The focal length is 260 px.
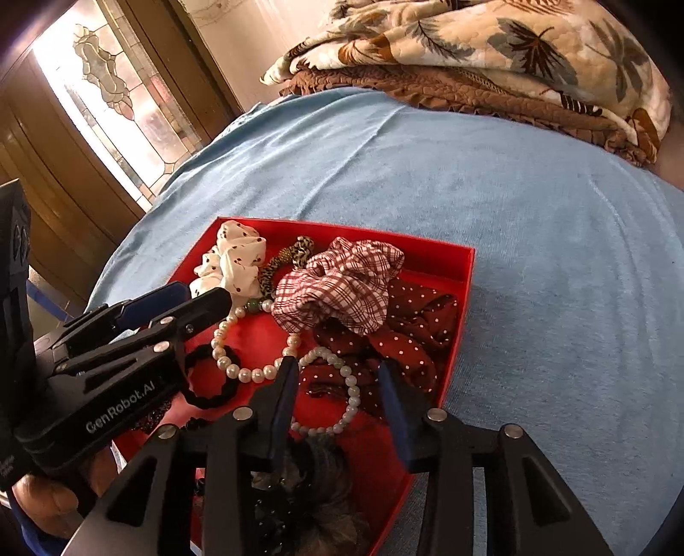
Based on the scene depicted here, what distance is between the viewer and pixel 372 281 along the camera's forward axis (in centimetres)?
12.9

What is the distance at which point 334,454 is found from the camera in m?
0.110

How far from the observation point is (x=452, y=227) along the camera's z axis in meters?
0.200

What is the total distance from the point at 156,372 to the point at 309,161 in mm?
329

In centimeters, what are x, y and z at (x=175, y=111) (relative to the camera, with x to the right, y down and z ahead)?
(-60.7, -68.7, 65.7)

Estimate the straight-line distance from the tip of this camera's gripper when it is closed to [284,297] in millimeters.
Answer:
45

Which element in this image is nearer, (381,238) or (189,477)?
(189,477)

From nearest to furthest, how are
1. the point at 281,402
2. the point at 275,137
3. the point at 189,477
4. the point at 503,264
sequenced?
the point at 189,477
the point at 281,402
the point at 503,264
the point at 275,137

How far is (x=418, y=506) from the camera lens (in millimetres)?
103

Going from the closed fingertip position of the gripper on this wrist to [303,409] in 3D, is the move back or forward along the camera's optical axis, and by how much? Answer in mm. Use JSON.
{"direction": "forward", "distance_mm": 20}

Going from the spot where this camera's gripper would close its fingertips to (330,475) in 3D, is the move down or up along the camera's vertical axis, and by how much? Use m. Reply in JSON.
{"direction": "down", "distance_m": 0.046}

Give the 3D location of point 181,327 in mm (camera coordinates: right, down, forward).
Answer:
(-75, 16, 110)

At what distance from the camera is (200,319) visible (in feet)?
0.400

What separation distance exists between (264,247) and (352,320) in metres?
0.115

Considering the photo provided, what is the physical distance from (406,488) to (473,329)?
0.347 feet

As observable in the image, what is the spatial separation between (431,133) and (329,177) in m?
0.164

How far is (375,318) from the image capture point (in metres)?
0.118

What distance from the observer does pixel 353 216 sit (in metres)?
0.238

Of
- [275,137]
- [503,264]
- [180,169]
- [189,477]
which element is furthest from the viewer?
[180,169]

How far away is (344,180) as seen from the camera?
0.894 ft

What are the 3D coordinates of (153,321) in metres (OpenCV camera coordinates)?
(-0.089, 0.013, 0.104)

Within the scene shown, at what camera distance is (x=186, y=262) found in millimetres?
217

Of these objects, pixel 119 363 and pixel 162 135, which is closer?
pixel 119 363

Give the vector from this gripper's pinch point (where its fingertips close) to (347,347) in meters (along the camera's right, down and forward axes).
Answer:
(0.004, -0.008, 0.010)

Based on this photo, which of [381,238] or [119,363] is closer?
[119,363]

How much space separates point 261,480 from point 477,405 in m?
0.122

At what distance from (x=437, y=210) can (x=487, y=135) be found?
0.627ft
